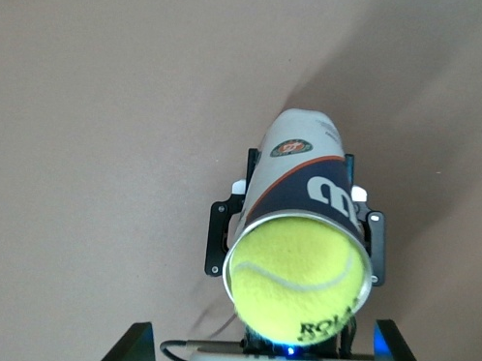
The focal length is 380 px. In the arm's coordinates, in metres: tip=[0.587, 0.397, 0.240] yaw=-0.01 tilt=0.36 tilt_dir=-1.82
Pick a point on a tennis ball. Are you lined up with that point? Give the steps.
Tennis ball: at (297, 291)
Spot straight below the gripper: (267, 314)
Offset right in the picture: about 0.014 m
Offset up in the picture: about 0.011 m
Picture right, in the arm's axes = (cos(yaw), sin(yaw)) = (cos(-0.01), sin(-0.01)) = (1.000, -0.010)
Picture up, in the arm's axes = (-sin(yaw), cos(yaw)) = (0.010, 1.000)
Move = offset right * picture right + offset up * picture up = 0.014 * (1.000, -0.010) + 0.011 * (0.010, 1.000) = (0.014, 0.011) m
Target = tip + move = (0.587, 0.397) + (0.014, 0.011) = (0.601, 0.408) m
Length of the move = sqrt(0.014^2 + 0.011^2) = 0.018 m
Lined up (within 0.02 m)? 0.018 < 0.02, so yes
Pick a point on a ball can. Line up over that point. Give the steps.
Ball can: at (303, 181)
Spot straight below the gripper: (267, 314)
Offset right in the picture: about 0.014 m
Offset up in the picture: about 0.041 m
Picture right, in the arm's axes = (cos(yaw), sin(yaw)) = (cos(-0.01), sin(-0.01)) = (1.000, -0.010)
Picture up, in the arm's axes = (-sin(yaw), cos(yaw)) = (0.010, 1.000)
Move = offset right * picture right + offset up * picture up = 0.014 * (1.000, -0.010) + 0.041 * (0.010, 1.000) = (0.014, 0.041) m
Target = tip + move = (0.587, 0.397) + (0.014, 0.041) = (0.601, 0.438) m
Length of the move = sqrt(0.014^2 + 0.041^2) = 0.043 m
Lined up before the move (within 0.02 m)? 0.043 >= 0.02, so no
